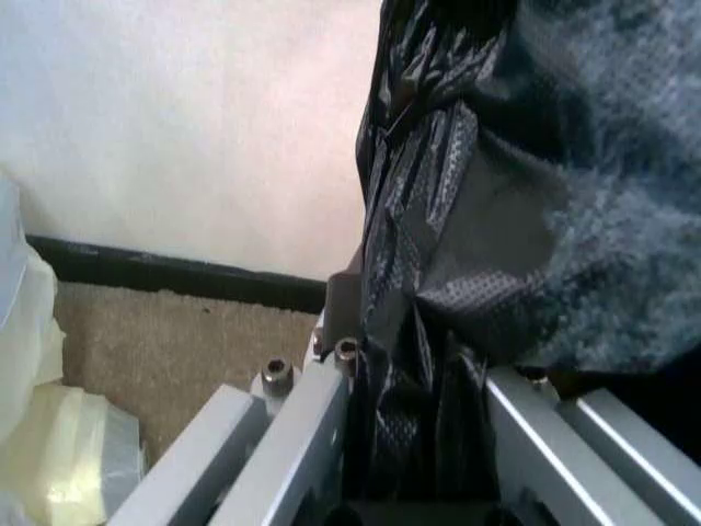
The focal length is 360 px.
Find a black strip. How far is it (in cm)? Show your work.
Position in the image: (77, 262)
Endpoints: (172, 291), (177, 258)
Apparent span = √((177 − 172)² + (291 − 258)²) = 33 px
Physical span ≈ 4.2 cm
Distance from the camera = focal length × physical span / apparent span = 360 × 4.2 / 33 = 45.8 cm
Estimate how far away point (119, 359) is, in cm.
42.5
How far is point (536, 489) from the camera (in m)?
0.068
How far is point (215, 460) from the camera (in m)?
0.066
